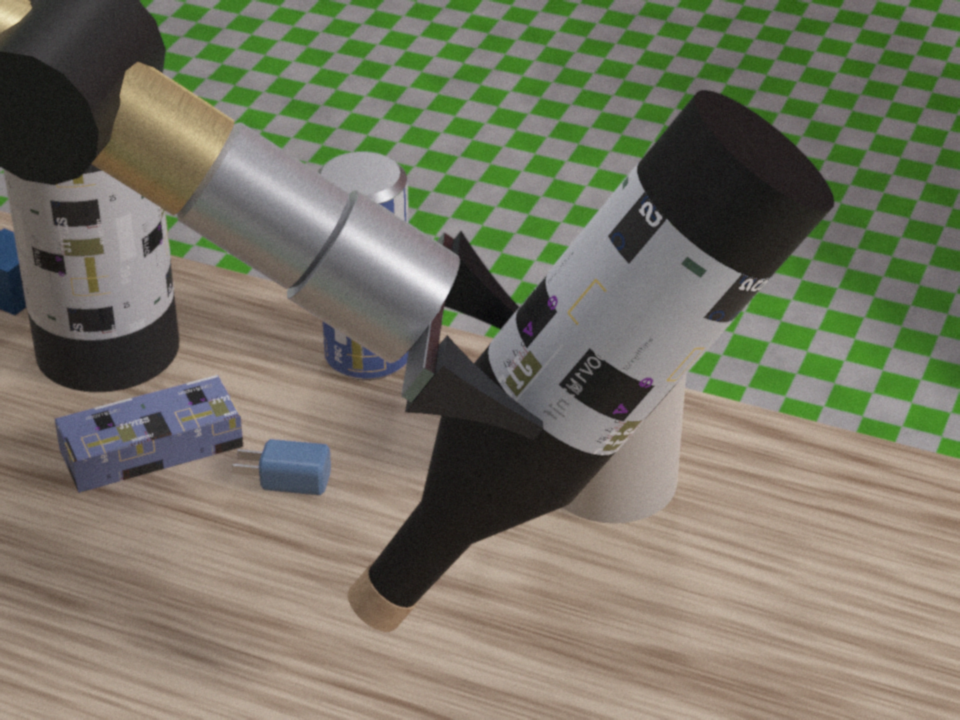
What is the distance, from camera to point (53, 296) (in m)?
1.21

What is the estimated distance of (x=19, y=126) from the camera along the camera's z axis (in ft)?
2.83

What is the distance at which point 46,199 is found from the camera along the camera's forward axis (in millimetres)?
1160

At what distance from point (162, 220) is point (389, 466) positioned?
0.20 meters

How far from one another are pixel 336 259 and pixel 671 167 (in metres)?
0.15

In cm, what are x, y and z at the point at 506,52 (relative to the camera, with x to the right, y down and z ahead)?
(4.1, -47.0, 318.5)

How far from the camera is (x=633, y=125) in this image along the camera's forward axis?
302.2 centimetres

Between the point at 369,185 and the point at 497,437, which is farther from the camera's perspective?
the point at 369,185

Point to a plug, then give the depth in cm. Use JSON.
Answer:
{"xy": [289, 466], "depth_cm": 116.0}

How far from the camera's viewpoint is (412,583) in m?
0.99

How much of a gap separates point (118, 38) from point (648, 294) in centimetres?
24.8

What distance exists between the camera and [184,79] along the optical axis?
3122 mm

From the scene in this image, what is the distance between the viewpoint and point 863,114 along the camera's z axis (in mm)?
3045

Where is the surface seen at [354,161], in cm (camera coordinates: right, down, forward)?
(-7.2, -11.4, 119.7)

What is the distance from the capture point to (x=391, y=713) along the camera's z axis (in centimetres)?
104.6

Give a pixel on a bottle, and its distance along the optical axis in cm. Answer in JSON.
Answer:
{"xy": [608, 335], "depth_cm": 89.2}

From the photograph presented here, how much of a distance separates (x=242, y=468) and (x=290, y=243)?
1.003 ft

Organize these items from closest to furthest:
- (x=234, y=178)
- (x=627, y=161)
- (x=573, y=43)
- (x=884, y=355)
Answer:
(x=234, y=178) < (x=884, y=355) < (x=627, y=161) < (x=573, y=43)

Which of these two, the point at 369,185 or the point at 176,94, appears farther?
the point at 369,185
